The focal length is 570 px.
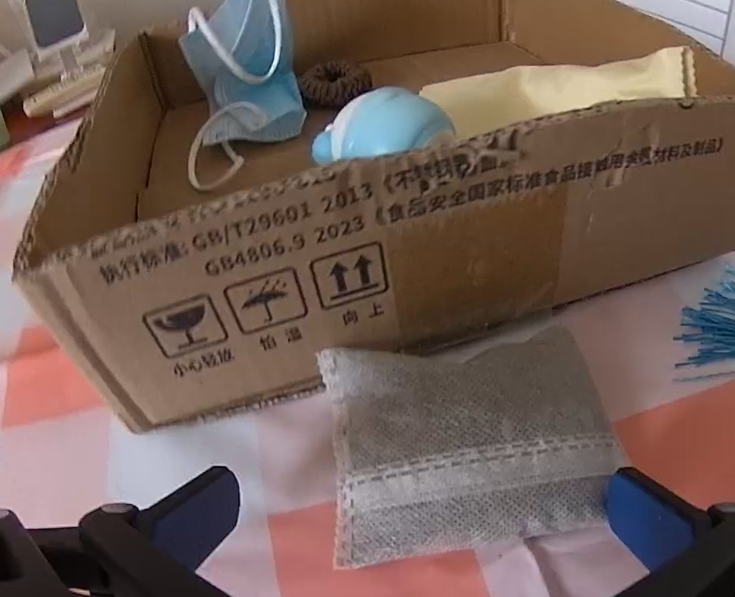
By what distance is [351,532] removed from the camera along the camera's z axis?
0.14 meters

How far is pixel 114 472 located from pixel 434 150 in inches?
5.60

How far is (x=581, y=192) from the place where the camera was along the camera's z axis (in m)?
0.15

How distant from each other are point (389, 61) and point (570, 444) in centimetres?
28.9

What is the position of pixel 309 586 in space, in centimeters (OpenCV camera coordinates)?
(-1.7, 7.7, 13.8)

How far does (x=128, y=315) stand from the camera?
14.2 cm

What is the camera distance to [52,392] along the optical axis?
19.8 cm

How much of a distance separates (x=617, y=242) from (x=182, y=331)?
5.42 inches

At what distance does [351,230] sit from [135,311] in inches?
2.40

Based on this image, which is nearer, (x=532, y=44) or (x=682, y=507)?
(x=682, y=507)

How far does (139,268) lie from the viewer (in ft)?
0.44

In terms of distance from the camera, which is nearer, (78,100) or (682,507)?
(682,507)

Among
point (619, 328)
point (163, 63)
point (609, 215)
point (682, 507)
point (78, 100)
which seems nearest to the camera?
point (682, 507)

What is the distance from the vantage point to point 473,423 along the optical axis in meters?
0.15

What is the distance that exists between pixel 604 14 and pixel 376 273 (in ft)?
0.66

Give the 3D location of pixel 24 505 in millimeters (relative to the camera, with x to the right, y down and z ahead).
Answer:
(-123, 69, 164)

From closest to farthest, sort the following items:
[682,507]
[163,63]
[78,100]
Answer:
1. [682,507]
2. [163,63]
3. [78,100]

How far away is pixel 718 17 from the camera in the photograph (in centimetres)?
35.9

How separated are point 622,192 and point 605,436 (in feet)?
0.24

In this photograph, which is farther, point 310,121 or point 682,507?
point 310,121

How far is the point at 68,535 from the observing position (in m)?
0.08

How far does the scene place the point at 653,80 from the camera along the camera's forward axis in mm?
203

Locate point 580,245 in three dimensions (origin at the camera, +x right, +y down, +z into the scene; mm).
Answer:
(67, -17, 170)
